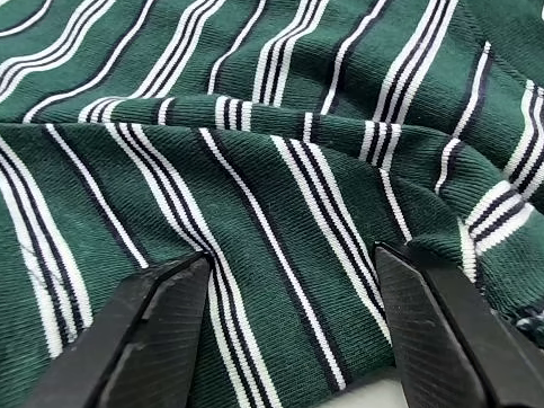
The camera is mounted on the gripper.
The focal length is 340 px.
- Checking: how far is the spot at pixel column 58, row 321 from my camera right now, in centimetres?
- 8.5 centimetres
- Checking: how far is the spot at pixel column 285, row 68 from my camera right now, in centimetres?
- 11.6 centimetres
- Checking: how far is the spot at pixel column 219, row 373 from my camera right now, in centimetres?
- 8.5 centimetres
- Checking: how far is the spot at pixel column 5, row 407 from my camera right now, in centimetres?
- 7.6 centimetres
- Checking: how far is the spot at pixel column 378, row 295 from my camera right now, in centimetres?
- 9.2 centimetres
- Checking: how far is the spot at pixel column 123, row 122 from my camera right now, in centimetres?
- 11.2 centimetres
